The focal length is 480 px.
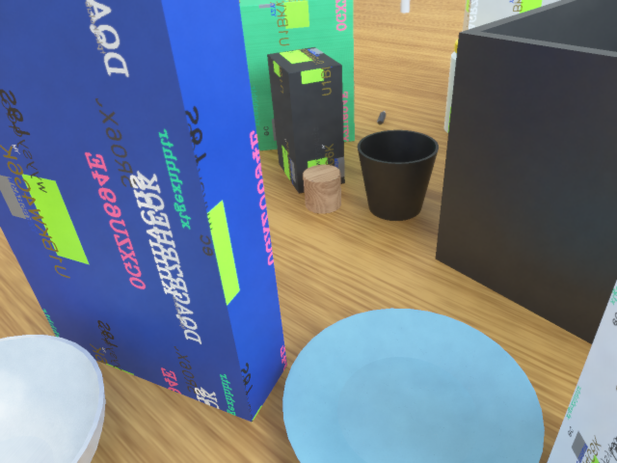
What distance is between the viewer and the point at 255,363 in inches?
13.38

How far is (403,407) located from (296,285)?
0.166 meters

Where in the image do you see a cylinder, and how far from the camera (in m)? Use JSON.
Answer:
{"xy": [322, 188], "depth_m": 0.562}

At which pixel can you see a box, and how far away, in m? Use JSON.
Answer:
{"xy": [307, 111], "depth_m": 0.569}

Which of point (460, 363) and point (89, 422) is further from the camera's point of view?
point (460, 363)

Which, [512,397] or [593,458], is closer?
[593,458]

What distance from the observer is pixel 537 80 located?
1.118ft

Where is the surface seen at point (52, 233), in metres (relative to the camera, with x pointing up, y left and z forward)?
(-0.002, 0.174, 0.330)

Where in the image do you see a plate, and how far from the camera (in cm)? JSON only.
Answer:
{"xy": [410, 394], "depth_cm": 36.0}

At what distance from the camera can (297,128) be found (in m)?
0.577

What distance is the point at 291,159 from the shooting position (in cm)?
61.8

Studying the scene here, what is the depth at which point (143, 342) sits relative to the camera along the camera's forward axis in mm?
359

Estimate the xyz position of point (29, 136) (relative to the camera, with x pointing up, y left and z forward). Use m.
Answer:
(0.055, 0.162, 0.282)

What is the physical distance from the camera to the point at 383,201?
21.44 inches

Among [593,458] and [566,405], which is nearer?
[593,458]

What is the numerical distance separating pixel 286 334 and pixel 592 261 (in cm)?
24.9

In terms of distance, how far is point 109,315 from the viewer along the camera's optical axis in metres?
0.359

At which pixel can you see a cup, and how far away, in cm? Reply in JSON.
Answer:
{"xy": [395, 180], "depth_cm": 51.9}

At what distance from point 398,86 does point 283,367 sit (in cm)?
71.2

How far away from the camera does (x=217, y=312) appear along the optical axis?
0.972 feet

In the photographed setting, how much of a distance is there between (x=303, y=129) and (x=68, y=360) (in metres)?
0.354
